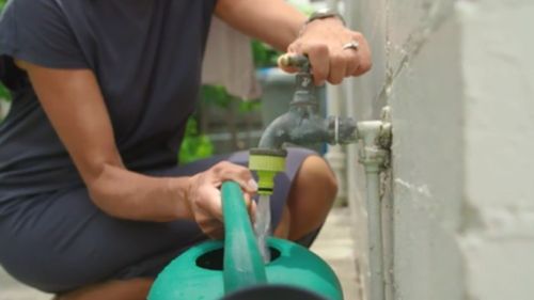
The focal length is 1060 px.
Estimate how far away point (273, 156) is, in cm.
124.3
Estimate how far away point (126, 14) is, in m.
1.63
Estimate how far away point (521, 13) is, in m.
0.80
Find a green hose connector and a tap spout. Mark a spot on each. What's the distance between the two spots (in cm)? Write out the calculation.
Green hose connector: at (267, 168), depth ≈ 124.2 cm
Tap spout: at (307, 122), depth ≈ 126.0 cm
Gap in the image plane ≈ 7.2 cm
Depth gap = 126.0 - 124.2 = 1.8 cm
Straight-line distance = √(gap in the image plane² + depth gap²) = √(7.2² + 1.8²) = 7.4 cm
